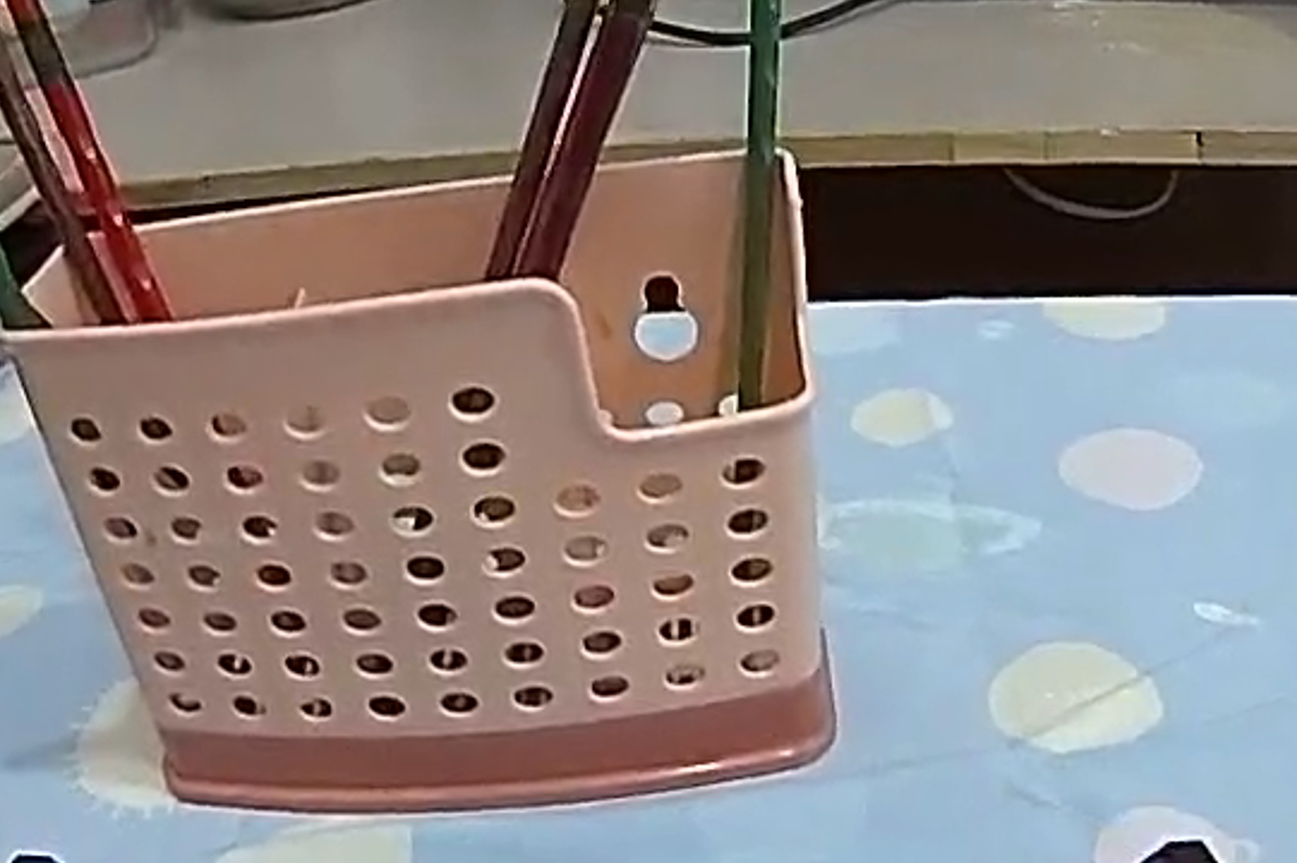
Scanning this image right to left, as in Arabic, would you reach the pink perforated utensil basket located at x=420, y=535 before or after the centre?
a: before
b: after
Answer:
b: after
If the hand sits mid-frame, which side of it, right or left, has less room to spare because of the pink perforated utensil basket located at x=420, y=535?
a: left
b: right
Answer:
a: left
